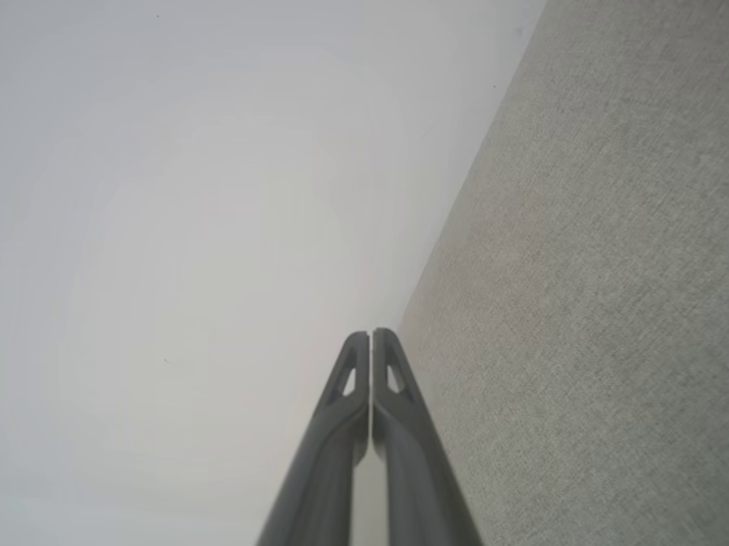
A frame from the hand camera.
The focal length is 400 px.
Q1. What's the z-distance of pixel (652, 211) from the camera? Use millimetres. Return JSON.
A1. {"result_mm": 167}

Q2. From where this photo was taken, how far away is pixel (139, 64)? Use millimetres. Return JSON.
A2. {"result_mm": 431}

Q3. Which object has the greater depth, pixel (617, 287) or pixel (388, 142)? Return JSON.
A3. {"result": "pixel (388, 142)"}

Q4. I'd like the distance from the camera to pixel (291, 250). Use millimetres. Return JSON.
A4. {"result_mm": 569}

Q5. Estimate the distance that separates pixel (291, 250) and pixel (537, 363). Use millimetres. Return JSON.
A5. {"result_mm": 414}

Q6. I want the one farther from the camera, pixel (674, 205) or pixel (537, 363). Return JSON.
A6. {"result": "pixel (537, 363)"}

